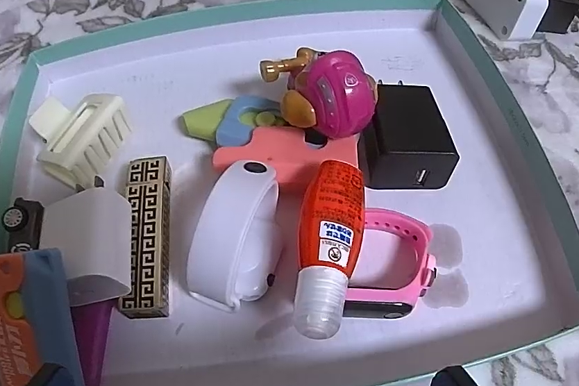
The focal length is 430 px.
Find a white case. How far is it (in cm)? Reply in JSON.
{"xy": [235, 232], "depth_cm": 16.0}
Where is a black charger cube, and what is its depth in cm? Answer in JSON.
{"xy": [412, 146], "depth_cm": 18.8}
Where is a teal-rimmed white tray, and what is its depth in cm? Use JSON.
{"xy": [554, 198], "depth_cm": 18.0}
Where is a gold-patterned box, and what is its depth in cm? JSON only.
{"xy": [149, 236], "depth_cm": 19.4}
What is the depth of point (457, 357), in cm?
17.6
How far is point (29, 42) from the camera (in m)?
0.298
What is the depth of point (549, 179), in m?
0.182
